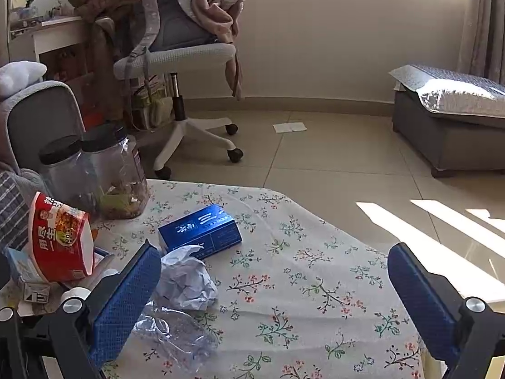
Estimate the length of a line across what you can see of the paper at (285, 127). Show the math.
Physical size ~ 16.9 cm
Opposite edges: (274, 128), (305, 126)
Size in the image = sqrt((305 - 274)**2 + (128 - 126)**2) = 31 px
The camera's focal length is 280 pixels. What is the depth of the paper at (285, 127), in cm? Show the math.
Distance = focal length * physical size / size in the image = 280 * 16.9 / 31 = 152.6 cm
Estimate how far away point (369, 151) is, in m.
1.236
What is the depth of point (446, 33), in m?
1.329
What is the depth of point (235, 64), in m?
1.107
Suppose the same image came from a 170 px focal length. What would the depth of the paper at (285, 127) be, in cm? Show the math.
Distance = focal length * physical size / size in the image = 170 * 16.9 / 31 = 92.7 cm
